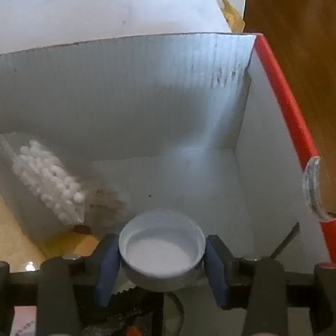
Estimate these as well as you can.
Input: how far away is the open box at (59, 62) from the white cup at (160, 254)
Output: 0.118 meters
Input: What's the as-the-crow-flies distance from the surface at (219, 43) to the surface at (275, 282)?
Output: 0.139 meters
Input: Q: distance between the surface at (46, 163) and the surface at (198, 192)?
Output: 0.111 meters
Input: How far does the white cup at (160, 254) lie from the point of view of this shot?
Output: 0.139 meters
